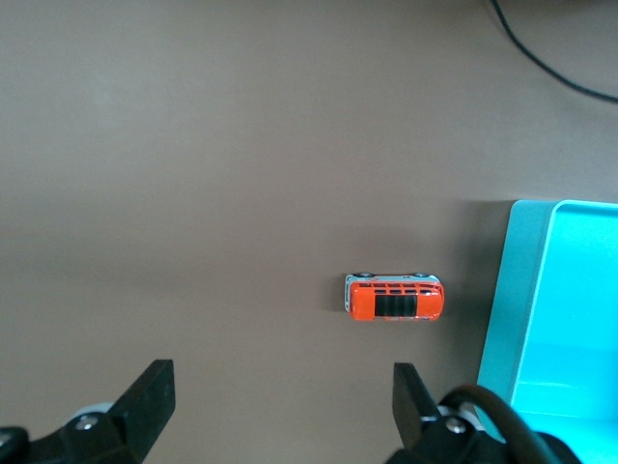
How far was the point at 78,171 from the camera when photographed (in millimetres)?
478

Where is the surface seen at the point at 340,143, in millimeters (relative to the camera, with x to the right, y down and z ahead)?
(36, -112, 467)

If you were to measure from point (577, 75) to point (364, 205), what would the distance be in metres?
0.299

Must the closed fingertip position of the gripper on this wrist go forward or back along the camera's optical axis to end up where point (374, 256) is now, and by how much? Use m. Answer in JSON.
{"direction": "forward", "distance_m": 0.330}

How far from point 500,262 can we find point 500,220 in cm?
5.6

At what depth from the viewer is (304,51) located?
17.63 inches

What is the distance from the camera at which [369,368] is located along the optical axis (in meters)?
0.524

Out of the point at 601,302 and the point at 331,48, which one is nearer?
the point at 331,48

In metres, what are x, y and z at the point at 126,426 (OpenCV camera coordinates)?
(-0.056, 0.059, 0.113)

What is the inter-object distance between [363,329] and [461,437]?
42.2 centimetres

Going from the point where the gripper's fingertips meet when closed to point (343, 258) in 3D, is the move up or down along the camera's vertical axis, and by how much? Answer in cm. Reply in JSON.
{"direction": "up", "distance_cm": 2.7}

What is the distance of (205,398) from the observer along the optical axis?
1.758ft

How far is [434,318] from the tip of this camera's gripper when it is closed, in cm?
34.4

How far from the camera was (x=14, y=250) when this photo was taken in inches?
19.66

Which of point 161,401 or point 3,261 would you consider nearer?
point 161,401

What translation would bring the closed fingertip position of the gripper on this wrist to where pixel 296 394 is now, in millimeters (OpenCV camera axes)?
(-10, 171, 369)

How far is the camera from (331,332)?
0.514 m

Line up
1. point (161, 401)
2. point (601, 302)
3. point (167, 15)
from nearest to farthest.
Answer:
point (161, 401), point (167, 15), point (601, 302)

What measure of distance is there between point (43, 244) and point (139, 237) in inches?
5.19

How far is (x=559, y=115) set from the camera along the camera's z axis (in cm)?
45.6

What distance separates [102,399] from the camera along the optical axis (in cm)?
53.9

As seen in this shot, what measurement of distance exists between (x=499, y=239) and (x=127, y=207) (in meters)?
0.488

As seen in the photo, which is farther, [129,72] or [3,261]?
[3,261]

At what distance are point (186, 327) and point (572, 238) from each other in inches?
20.78

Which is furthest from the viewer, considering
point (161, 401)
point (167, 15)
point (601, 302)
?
point (601, 302)

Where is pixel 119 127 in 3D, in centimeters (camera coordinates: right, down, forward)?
(-24.2, -13.4, 46.7)

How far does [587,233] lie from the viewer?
18.93 inches
